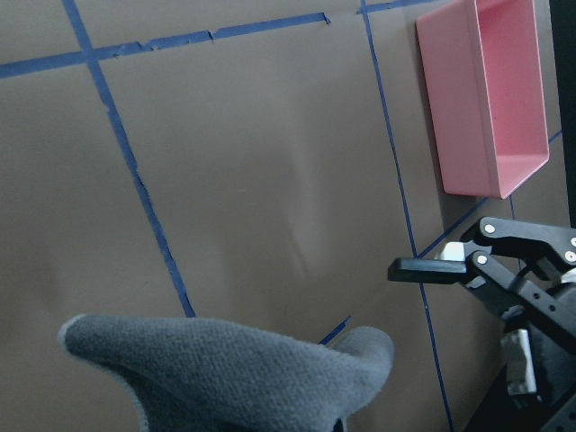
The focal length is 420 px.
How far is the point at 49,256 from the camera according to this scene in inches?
13.31

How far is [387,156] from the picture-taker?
0.634 meters

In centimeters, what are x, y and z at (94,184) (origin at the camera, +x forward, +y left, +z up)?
(35.9, 16.6, 2.9)

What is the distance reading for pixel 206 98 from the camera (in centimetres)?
42.7

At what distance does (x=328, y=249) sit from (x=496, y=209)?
1.736 ft

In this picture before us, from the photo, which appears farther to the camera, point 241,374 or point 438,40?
point 438,40

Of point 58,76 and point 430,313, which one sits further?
point 430,313

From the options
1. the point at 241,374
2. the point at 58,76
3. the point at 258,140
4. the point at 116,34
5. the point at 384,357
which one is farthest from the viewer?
the point at 258,140

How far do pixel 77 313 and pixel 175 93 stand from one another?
220 mm

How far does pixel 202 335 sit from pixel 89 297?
0.260m

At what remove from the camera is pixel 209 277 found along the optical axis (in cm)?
43.7

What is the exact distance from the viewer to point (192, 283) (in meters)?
0.423

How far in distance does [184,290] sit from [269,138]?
0.640 ft

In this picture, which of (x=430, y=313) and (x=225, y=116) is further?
(x=430, y=313)

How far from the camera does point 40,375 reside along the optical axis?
1.103 ft

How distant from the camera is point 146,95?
38.6 cm

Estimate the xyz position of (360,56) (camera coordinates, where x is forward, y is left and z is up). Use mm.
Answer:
(585, -100, 226)

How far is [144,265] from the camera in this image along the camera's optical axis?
390 mm

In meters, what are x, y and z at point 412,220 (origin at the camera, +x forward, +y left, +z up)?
(0.687, -0.204, -0.003)

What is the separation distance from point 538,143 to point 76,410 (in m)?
0.867

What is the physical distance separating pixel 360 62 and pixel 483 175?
0.279 metres

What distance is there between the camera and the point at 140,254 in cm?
38.8

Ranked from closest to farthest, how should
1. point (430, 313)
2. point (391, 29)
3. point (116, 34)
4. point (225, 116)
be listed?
1. point (116, 34)
2. point (225, 116)
3. point (391, 29)
4. point (430, 313)
